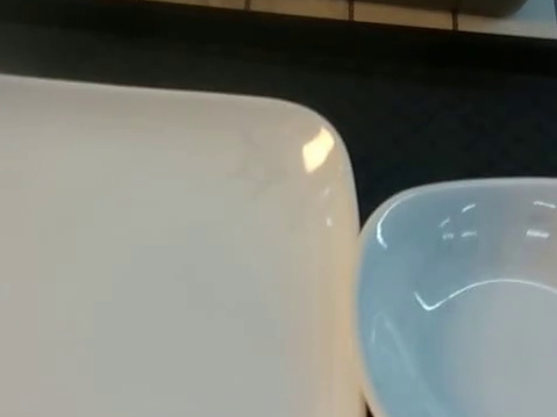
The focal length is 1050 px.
**i need the depth for the point at column 448, row 216**
15.2 inches

**How far does the white plate at column 81, row 325 lie from the point of view of this shot?**
14.9 inches

**Estimate depth: the small white dish at column 523, row 349.**
14.9 inches

**Estimate the camera's range to the black tray at column 454, row 93.**
18.4 inches

**Quick one: depth of the point at column 419, row 375?**
14.3 inches

